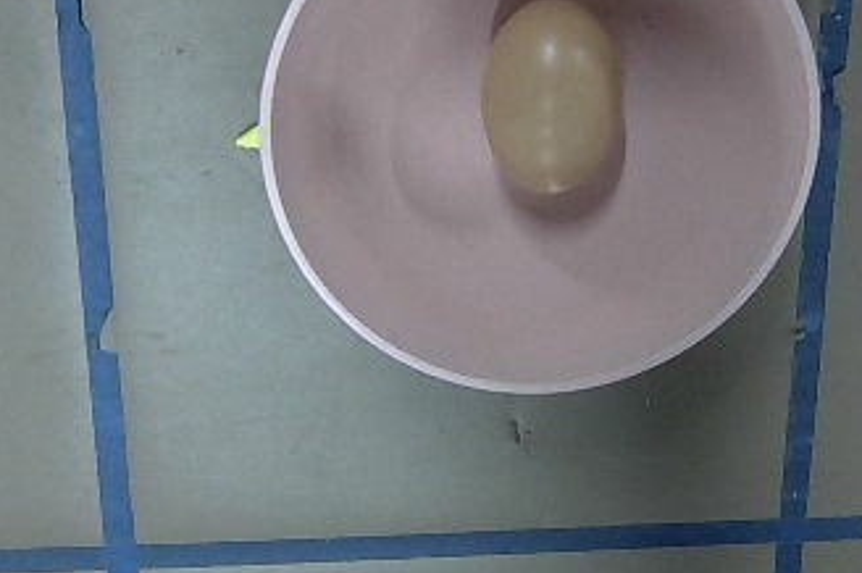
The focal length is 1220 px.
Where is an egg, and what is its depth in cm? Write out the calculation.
Pixel: (555, 64)
Edges: (482, 95), (621, 95)
Size in pixels = 621 - 482 = 139 px
Real size ≈ 4.1 cm
Distance = focal length * real size / size in pixels = 1220 * 4.1 / 139 = 36.0 cm
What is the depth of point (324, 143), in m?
0.356
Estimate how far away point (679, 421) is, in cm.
43.3
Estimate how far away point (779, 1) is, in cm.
32.0
